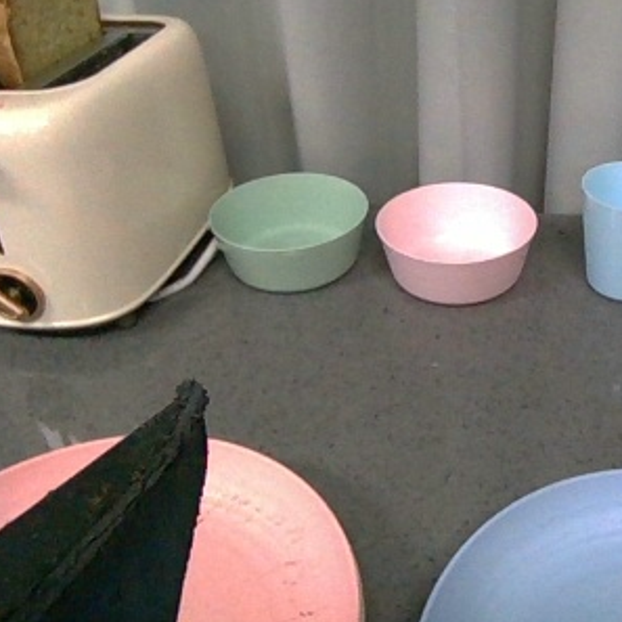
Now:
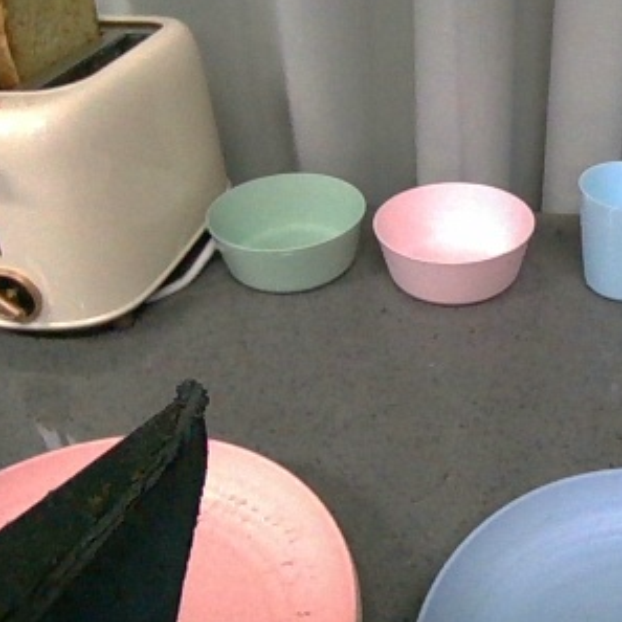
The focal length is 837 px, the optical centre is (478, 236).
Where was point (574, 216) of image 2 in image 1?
[577, 217]
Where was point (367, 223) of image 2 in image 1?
[370, 222]
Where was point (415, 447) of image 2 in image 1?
[418, 447]
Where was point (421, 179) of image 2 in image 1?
[424, 179]
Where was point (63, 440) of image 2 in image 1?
[65, 440]
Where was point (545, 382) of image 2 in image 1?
[547, 382]
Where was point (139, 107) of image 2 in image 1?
[142, 107]
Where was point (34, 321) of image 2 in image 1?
[37, 320]
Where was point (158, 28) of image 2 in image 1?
[160, 27]
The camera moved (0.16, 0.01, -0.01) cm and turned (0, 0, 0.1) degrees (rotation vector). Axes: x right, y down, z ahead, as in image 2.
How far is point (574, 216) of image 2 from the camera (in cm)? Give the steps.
Match in image 1: (577, 217)
Lens distortion: small
With the camera's turn undone = (577, 217) rotated by (0, 0, -0.1) degrees = (577, 217)
Shift in x = 577 - 574 = 3 px, too small to triangulate
Estimated depth ≈ 69.7 cm
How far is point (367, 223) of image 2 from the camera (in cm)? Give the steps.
Match in image 1: (370, 222)
Lens distortion: small
With the camera's turn undone = (370, 222) rotated by (0, 0, -0.1) degrees = (370, 222)
Shift in x = 370 - 367 = 3 px, too small to triangulate
Estimated depth ≈ 68.9 cm
